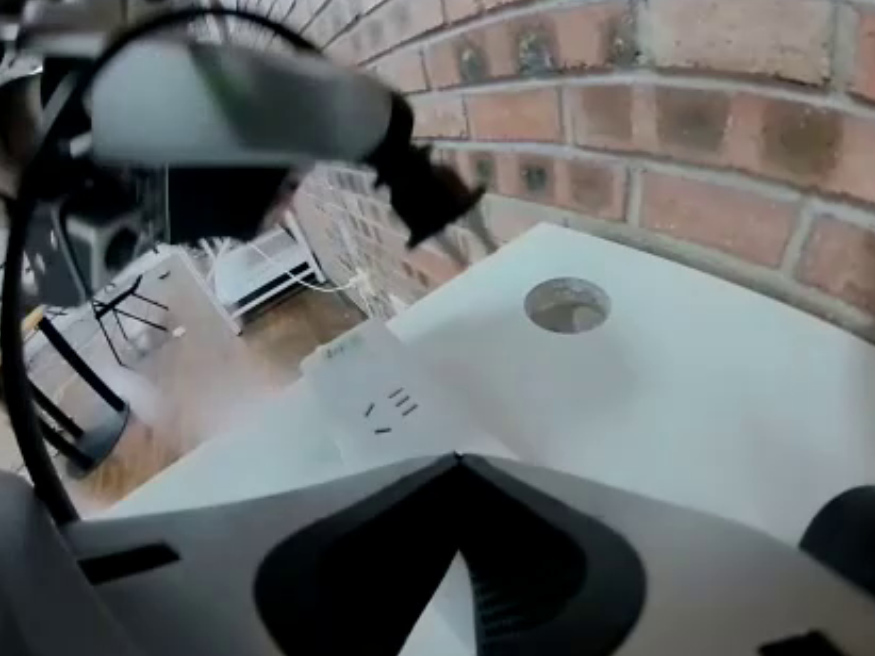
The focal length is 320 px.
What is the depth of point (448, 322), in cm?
21.9
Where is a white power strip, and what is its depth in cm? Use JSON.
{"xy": [386, 412], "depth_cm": 13.4}
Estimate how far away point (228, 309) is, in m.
1.487
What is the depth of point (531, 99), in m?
0.247
